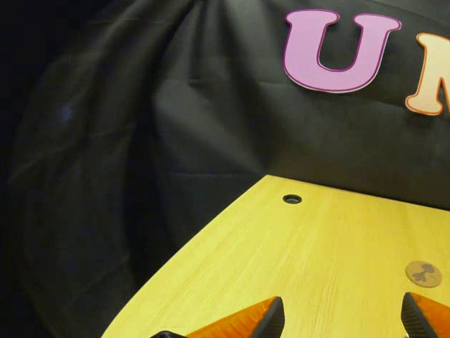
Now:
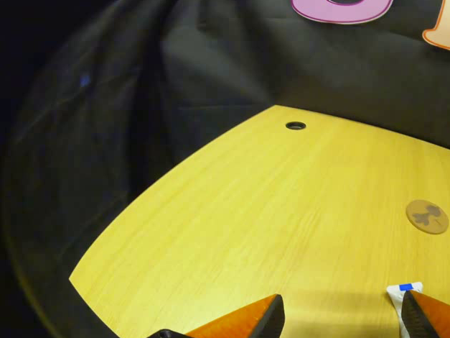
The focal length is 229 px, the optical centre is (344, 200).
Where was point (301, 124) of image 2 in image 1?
[296, 196]
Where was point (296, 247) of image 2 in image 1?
[326, 317]
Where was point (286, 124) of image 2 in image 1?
[283, 198]
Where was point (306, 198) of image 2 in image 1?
[321, 271]
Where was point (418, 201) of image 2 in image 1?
[414, 262]
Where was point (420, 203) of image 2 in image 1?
[416, 264]
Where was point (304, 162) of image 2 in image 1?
[310, 236]
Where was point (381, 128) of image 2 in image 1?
[367, 193]
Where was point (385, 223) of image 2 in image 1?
[392, 285]
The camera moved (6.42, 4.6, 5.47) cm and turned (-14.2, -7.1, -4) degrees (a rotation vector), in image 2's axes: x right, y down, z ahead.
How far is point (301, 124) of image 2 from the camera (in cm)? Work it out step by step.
In image 1: (296, 196)
Lens distortion: too large to triangulate
Depth ≈ 57.3 cm
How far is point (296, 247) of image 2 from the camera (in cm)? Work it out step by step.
In image 1: (326, 317)
Lens distortion: too large to triangulate
Depth ≈ 28.6 cm
